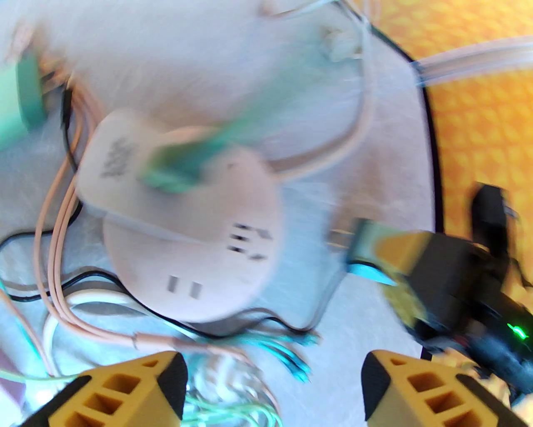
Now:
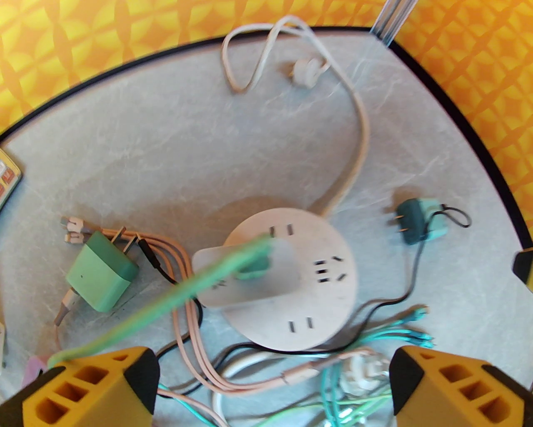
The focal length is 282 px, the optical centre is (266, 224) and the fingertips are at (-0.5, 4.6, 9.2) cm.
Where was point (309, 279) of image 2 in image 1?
[220, 238]
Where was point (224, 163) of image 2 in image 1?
[206, 65]
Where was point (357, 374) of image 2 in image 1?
[220, 377]
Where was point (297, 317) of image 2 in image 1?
[184, 276]
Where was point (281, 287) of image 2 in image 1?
[185, 227]
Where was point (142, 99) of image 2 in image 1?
out of view
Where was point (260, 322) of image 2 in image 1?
[139, 257]
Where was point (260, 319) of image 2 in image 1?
[141, 253]
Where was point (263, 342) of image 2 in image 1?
[130, 283]
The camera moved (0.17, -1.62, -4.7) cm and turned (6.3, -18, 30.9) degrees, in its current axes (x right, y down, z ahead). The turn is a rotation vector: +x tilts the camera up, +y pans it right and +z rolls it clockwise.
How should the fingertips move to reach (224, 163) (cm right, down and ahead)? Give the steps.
Match in image 1: (206, 65)
Lens distortion: too large to triangulate
Depth by eye ≈ 23.9 cm
Right of the camera ≈ -3.7 cm
Down from the camera ≈ -5.3 cm
From the fingertips = (right, down, depth) - fingertips = (-3.7, -5.3, 23.9) - (-0.5, 4.6, 9.2) = (-3.2, -9.9, 14.7) cm
Between the fingers? no
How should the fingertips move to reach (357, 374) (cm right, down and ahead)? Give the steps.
Match in image 1: (220, 377)
Lens distortion: too large to triangulate
Depth by eye ≈ 17.3 cm
Right of the camera ≈ 6.5 cm
Down from the camera ≈ 10.8 cm
From the fingertips = (right, down, depth) - fingertips = (6.5, 10.8, 17.3) - (-0.5, 4.6, 9.2) = (7.0, 6.2, 8.1) cm
Between the fingers? no
